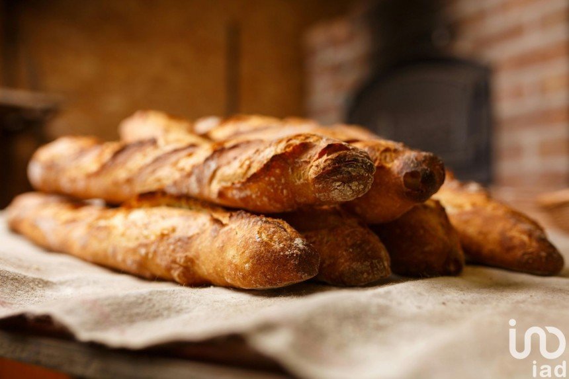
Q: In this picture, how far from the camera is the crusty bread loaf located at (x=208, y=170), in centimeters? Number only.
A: 69.4
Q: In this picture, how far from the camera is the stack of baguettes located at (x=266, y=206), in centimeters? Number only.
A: 64.9
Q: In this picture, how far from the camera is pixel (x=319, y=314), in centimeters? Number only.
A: 51.2
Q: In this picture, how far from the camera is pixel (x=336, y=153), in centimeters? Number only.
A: 60.3
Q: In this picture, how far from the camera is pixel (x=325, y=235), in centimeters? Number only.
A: 65.1
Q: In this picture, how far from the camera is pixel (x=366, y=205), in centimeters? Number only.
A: 66.8
